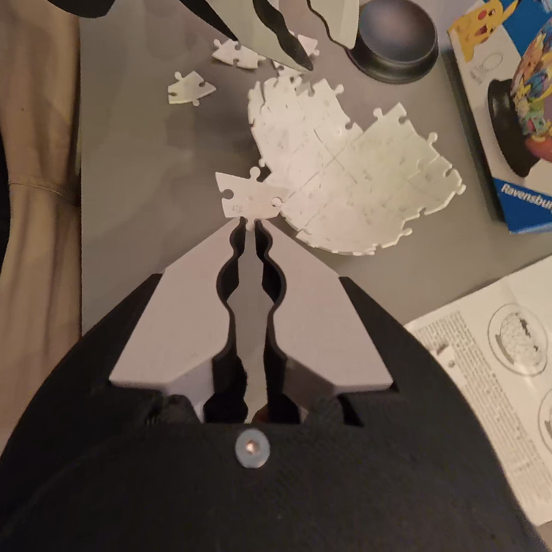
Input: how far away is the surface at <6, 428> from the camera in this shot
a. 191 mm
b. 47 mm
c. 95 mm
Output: a. 191 mm
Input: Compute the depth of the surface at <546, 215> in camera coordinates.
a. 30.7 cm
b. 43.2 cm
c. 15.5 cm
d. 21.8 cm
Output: d. 21.8 cm
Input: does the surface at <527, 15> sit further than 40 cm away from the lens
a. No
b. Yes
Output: a. No
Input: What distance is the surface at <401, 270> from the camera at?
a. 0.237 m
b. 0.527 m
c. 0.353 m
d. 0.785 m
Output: a. 0.237 m
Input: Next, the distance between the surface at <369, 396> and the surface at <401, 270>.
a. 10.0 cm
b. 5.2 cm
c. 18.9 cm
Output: c. 18.9 cm
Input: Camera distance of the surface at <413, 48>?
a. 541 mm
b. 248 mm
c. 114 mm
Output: b. 248 mm
